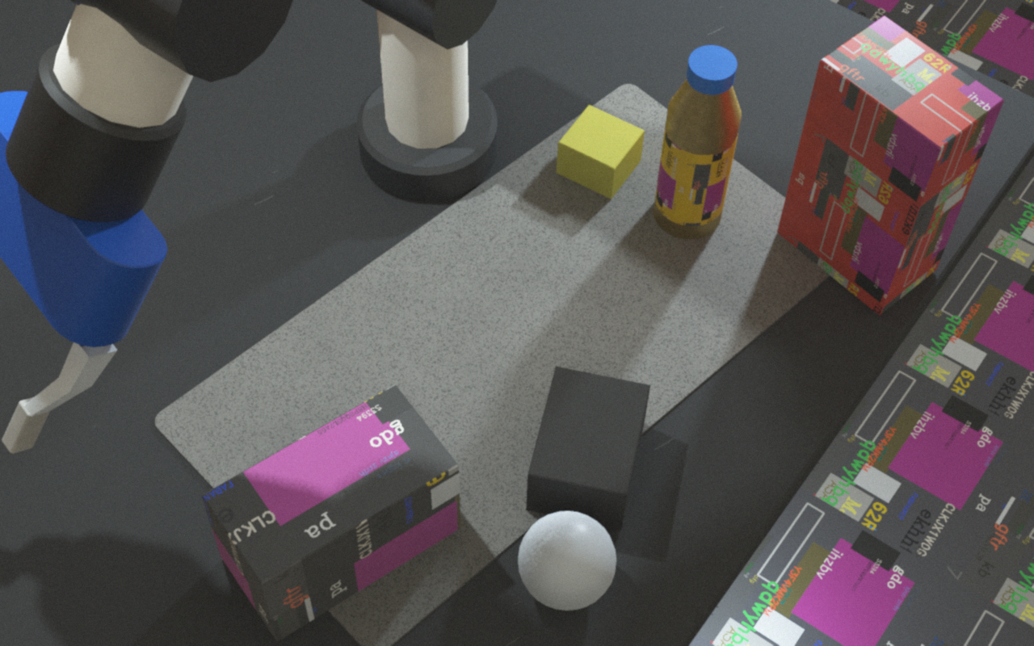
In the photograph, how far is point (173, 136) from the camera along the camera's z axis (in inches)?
27.58

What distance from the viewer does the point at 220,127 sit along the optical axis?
1.113 m

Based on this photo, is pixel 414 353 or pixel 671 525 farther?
pixel 414 353

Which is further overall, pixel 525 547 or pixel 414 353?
pixel 414 353

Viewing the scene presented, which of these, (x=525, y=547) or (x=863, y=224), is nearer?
(x=525, y=547)

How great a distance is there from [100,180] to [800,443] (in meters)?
0.480

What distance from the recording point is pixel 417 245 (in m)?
1.052

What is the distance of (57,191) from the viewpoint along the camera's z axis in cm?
69.6

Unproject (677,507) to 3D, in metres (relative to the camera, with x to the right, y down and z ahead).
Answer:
(0.098, 0.113, 0.941)

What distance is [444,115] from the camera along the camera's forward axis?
103.6 cm

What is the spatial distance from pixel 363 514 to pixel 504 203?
30.6cm

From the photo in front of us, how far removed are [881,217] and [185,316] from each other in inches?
17.95

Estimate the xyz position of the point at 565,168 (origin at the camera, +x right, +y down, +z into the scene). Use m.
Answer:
(0.034, -0.109, 1.080)

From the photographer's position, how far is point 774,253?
1052mm

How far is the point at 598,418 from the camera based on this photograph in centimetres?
92.1

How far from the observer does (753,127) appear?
1121mm

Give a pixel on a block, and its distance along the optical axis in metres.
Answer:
(599, 151), 1.059 metres

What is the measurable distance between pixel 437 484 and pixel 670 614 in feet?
0.527

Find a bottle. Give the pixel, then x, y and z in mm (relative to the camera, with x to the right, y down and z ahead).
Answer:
(698, 146), at (116, -113, 980)
